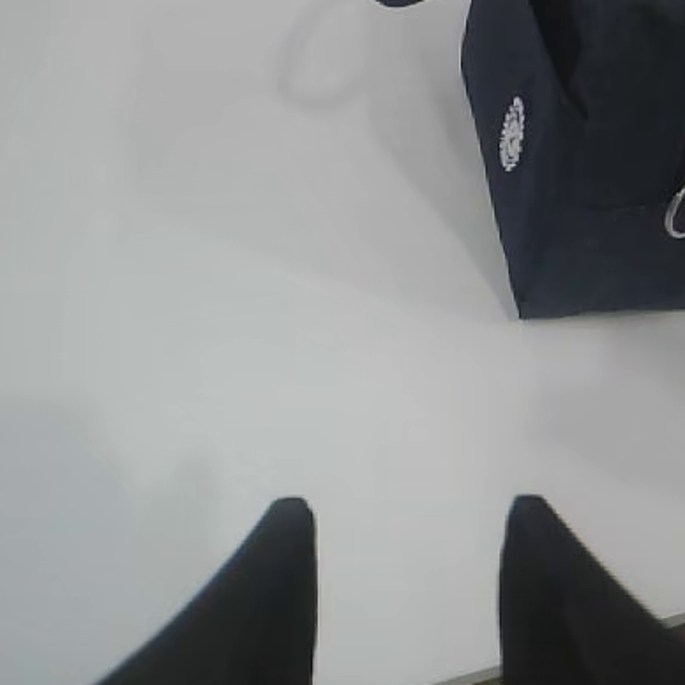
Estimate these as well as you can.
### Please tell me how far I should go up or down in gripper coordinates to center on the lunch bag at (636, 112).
It's 3.6 cm up in the gripper's frame.

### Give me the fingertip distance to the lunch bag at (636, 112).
It's 24.5 cm.

